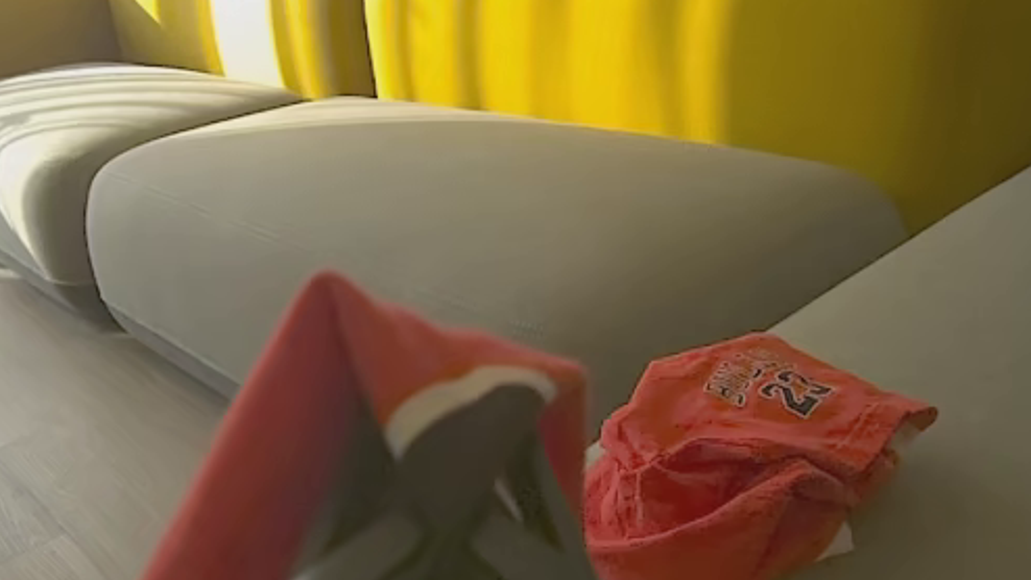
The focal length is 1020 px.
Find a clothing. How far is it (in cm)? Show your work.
Position in the image: (752, 435)
Edge pixels: (628, 402), (834, 545)
Span in the image = √((834 − 628)² + (545 − 402)²) = 251 px
Real span ≈ 12.5 cm
Depth = focal length × real span ÷ span in the image = 1020 × 12.5 ÷ 251 = 50.8 cm
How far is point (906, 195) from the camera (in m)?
1.172
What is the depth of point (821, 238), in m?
1.057
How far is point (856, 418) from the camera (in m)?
0.523
